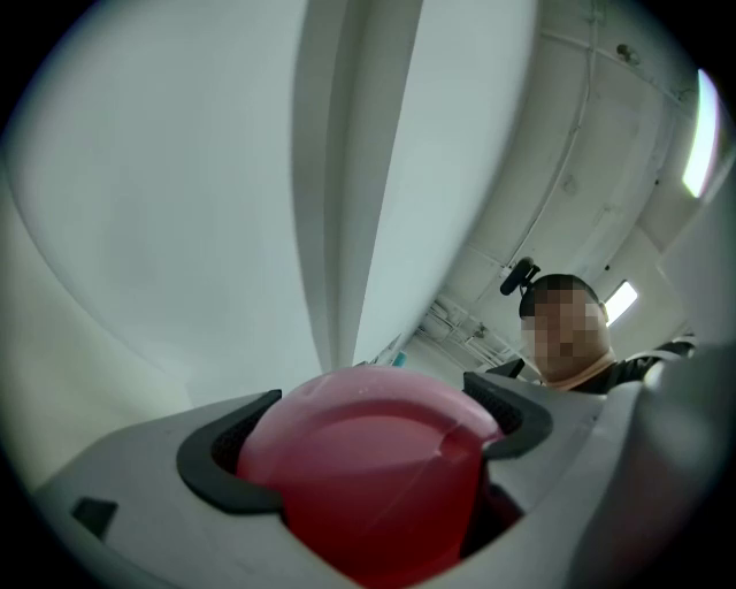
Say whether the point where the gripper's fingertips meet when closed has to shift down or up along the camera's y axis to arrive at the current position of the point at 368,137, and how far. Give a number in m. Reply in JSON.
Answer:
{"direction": "up", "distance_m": 0.415}

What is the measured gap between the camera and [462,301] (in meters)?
2.111

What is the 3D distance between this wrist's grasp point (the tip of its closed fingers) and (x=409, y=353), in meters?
2.820

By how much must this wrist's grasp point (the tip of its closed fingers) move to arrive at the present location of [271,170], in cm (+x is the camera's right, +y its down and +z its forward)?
(-22.9, -32.3, 19.2)

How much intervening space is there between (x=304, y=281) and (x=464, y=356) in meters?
2.853

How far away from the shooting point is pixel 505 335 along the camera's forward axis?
203.5 cm

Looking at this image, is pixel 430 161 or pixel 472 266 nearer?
pixel 430 161

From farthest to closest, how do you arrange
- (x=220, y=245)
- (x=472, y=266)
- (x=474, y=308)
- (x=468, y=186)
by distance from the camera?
(x=474, y=308) → (x=472, y=266) → (x=468, y=186) → (x=220, y=245)

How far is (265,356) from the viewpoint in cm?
64.1

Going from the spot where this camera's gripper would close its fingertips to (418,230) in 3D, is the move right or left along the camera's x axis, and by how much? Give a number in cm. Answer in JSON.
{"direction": "right", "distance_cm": 16.5}

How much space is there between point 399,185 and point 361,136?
0.155 m

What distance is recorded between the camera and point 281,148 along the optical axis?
0.931ft

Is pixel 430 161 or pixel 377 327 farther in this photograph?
pixel 377 327

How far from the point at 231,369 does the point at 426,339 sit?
281.6 centimetres

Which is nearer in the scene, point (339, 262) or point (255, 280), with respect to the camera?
point (255, 280)

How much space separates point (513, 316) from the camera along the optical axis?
1.880 metres

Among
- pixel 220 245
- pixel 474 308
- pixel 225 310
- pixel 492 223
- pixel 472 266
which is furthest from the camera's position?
pixel 474 308

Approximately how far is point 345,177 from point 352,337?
2.335 feet

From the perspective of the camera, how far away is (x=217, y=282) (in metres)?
0.345

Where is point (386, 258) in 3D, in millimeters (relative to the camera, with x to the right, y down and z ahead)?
(48, -118, 574)

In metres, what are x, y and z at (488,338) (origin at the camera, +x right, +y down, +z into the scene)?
(1.632, 0.646, 2.147)

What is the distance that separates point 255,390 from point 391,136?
1133 mm

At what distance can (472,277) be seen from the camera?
1.883m

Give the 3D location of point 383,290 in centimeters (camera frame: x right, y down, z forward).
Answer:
(4.6, -1.2, 72.5)

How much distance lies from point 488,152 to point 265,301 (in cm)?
127.5

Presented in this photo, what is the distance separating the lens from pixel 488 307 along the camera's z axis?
209.8 cm

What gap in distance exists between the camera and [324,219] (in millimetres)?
496
